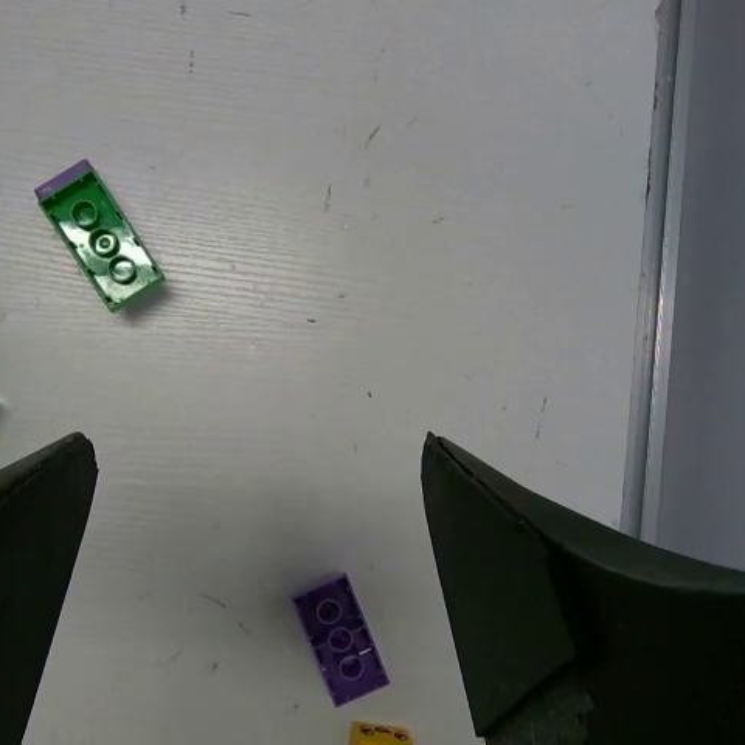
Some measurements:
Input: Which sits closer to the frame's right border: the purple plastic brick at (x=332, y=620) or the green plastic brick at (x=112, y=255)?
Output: the purple plastic brick
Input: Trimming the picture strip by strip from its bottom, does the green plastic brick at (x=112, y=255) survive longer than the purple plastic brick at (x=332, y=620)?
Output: yes
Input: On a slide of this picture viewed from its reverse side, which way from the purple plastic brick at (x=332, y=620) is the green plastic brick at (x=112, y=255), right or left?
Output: right
